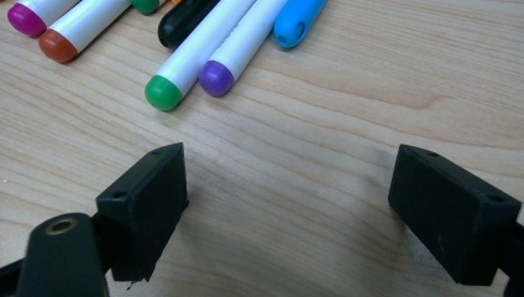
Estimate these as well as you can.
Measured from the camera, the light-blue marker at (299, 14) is 13.0 centimeters away.
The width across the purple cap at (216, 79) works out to 1.4 centimeters.
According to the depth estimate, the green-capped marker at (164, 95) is 11.4 centimeters from the camera.
